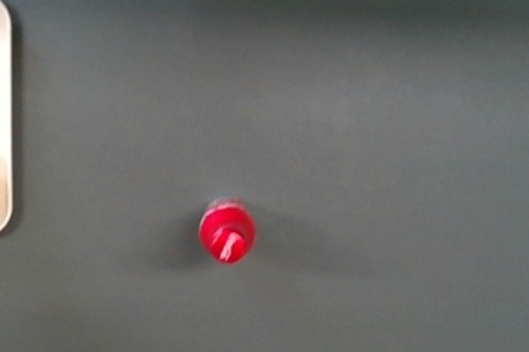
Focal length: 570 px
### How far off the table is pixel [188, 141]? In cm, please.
Approx. 0.0 cm

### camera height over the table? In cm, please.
Approx. 63.1 cm

